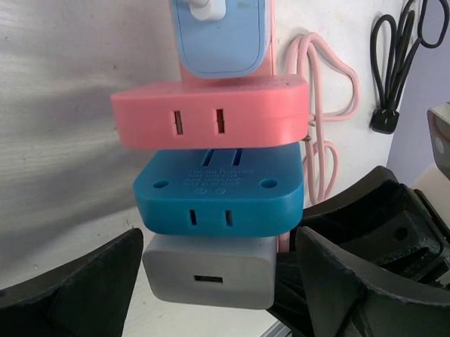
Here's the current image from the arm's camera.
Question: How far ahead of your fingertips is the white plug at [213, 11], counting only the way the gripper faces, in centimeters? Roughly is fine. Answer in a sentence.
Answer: The approach-axis offset between the TCP and the white plug at [213, 11] is 2 centimeters.

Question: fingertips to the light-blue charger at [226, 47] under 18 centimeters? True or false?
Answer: true

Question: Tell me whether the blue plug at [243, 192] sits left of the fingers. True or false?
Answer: false

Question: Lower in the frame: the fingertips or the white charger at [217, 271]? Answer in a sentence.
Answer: In the frame, the white charger at [217, 271] appears lower than the fingertips.

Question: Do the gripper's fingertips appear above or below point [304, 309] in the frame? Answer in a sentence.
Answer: The gripper's fingertips appear above point [304, 309] in the frame.

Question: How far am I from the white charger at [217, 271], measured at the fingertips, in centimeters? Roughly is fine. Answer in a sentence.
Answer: The separation between the fingertips and the white charger at [217, 271] measures 3 centimeters.

